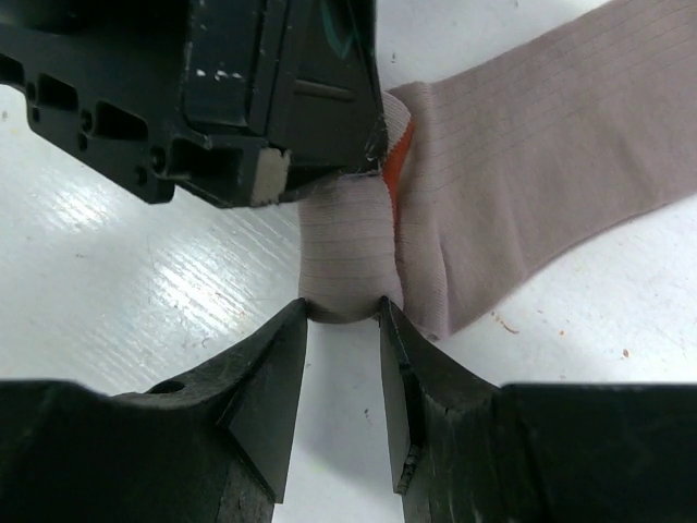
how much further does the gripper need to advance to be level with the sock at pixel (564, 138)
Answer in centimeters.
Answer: 6.6 centimeters
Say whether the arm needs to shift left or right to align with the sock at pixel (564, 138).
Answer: right
